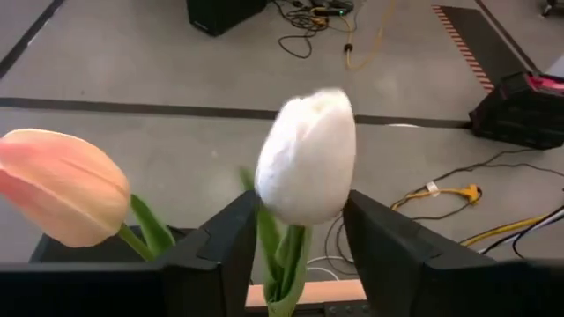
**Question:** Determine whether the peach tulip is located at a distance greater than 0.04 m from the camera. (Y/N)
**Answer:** Y

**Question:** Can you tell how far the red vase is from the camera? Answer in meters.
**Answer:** This photo doesn't show any red vase.

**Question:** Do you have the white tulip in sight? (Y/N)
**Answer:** Y

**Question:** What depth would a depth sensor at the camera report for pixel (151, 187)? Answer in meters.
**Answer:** approximately 1.3 m

